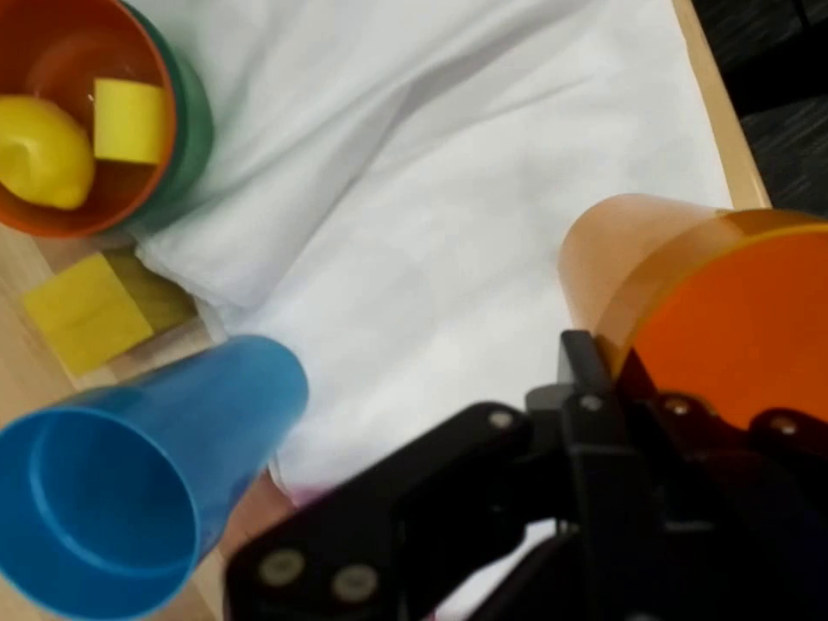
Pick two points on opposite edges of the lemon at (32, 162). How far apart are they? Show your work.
Physical size ≈ 4.9 cm
Opposite edges: (22, 199), (49, 102)
Size in pixels = √((49 - 22)² + (199 - 102)²) = 101 px
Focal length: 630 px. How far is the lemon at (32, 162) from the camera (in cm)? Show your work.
Depth = focal length × physical size / size in pixels = 630 × 4.9 / 101 = 30.6 cm
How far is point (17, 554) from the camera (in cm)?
24.6
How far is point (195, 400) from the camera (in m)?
0.264
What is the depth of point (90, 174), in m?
0.319
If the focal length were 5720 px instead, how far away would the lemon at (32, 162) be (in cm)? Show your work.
Depth = focal length × physical size / size in pixels = 5720 × 4.9 / 101 = 277.5 cm
